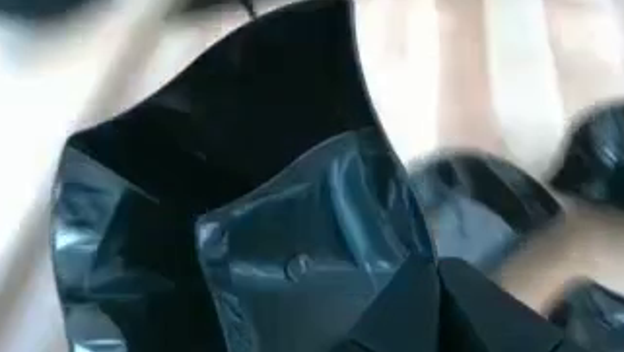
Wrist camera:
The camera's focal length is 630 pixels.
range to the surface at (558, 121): 38.9 cm
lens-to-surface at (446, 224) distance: 34.5 cm
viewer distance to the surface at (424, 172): 36.5 cm
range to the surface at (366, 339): 7.4 cm
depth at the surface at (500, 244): 32.6 cm
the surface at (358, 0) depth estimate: 59.1 cm
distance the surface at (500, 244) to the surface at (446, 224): 3.3 cm
